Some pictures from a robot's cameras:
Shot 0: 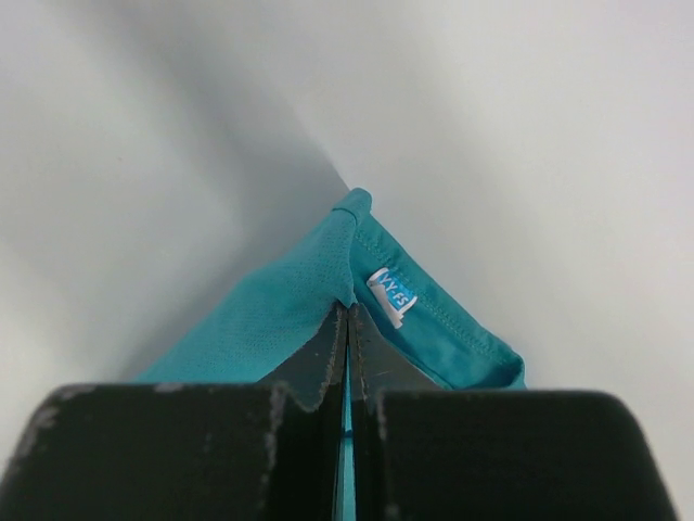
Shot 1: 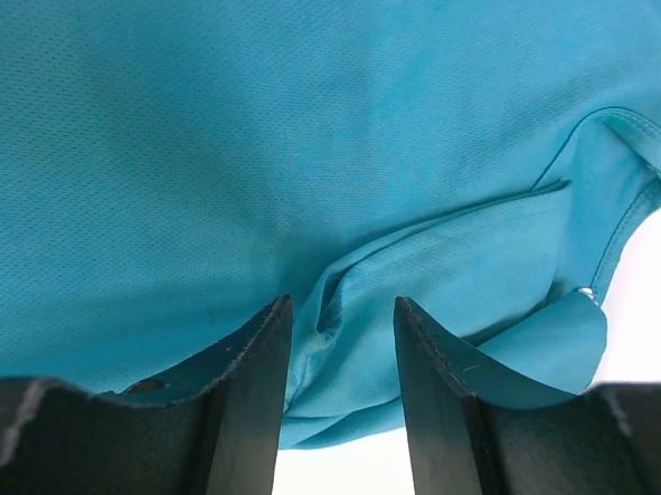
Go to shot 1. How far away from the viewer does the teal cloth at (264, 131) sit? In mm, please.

152 mm.

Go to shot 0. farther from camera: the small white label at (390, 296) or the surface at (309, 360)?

The small white label at (390, 296).

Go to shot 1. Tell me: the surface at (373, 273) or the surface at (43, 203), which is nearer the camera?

The surface at (43, 203).

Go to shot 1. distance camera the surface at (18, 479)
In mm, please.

32 mm.

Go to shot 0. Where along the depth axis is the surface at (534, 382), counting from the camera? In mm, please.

249 mm.

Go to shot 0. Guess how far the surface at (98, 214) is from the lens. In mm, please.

204 mm.

